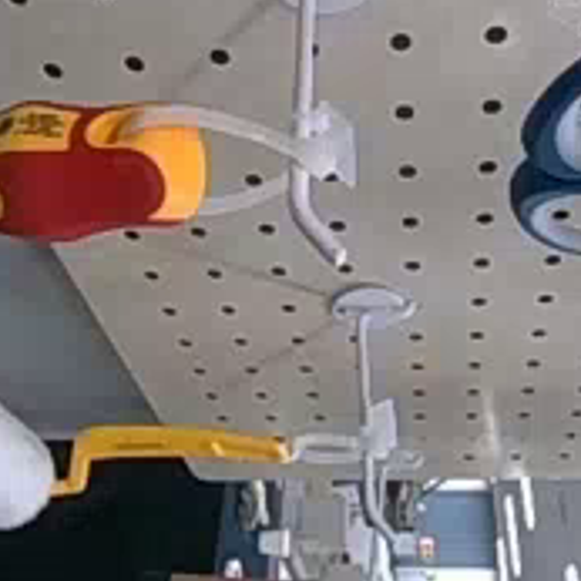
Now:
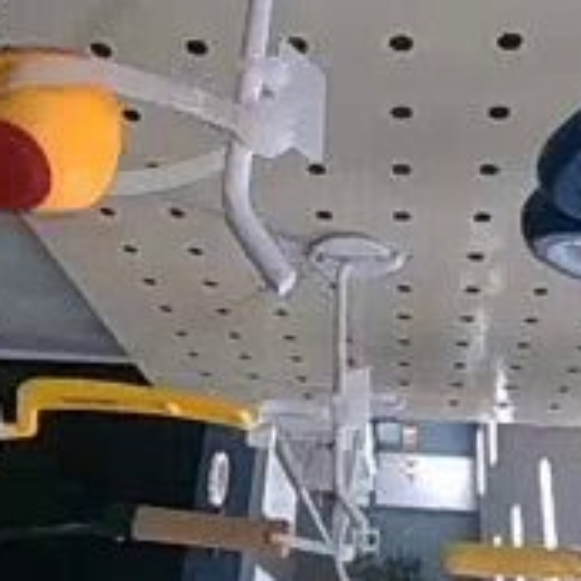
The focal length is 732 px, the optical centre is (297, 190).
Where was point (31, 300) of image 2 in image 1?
[76, 379]
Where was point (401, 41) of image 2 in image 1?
[404, 111]
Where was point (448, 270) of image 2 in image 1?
[455, 317]
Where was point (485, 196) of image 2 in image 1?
[483, 243]
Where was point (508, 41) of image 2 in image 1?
[490, 107]
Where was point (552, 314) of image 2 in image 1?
[551, 356]
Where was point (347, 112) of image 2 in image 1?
[362, 173]
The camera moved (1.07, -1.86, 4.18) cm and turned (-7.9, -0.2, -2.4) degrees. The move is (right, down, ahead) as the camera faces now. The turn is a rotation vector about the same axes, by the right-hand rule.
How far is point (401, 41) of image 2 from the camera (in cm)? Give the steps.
Match in image 1: (404, 111)
Lens distortion: small
With the camera's turn undone = (404, 111) rotated by (7.9, 0.2, 2.4) degrees = (415, 11)
Shift in y = 11 - 41 = -30 px
Pixels from centre = 11 - 190 = -179 px
Depth = (focal length * move down - pixels from centre * move ahead) / shift = (732 * (-1.86) - (-179) * 4.18) / (-30) = (-1361.52 - (-748.22)) / (-30) = -613.3 / (-30) = 20.4 cm
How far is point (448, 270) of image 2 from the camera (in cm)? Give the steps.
Match in image 1: (455, 317)
Lens distortion: small
With the camera's turn undone = (455, 317) rotated by (7.9, 0.2, 2.4) degrees = (452, 221)
Shift in y = 221 - 270 = -49 px
Pixels from centre = 221 - 190 = 31 px
Depth = (focal length * move down - pixels from centre * move ahead) / shift = (732 * (-1.86) - 31 * 4.18) / (-49) = (-1361.52 - 129.58) / (-49) = -1491.1 / (-49) = 30.4 cm
